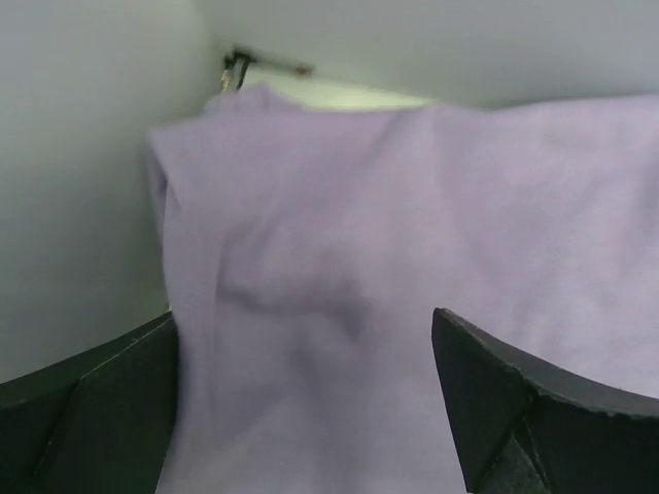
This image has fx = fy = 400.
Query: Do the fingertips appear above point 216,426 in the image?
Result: yes
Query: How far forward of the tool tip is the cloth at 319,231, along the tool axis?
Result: 5.2cm
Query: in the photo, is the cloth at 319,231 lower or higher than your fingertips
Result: higher
